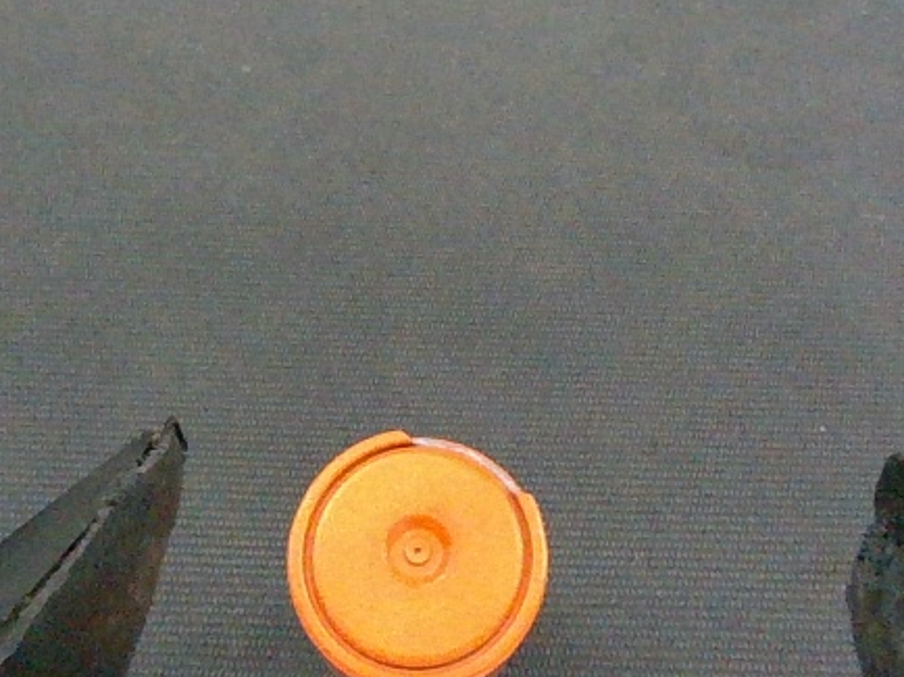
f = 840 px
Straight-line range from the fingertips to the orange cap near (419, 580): 52 millimeters.
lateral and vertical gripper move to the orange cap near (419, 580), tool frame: Left: 10 millimeters; down: 47 millimeters.
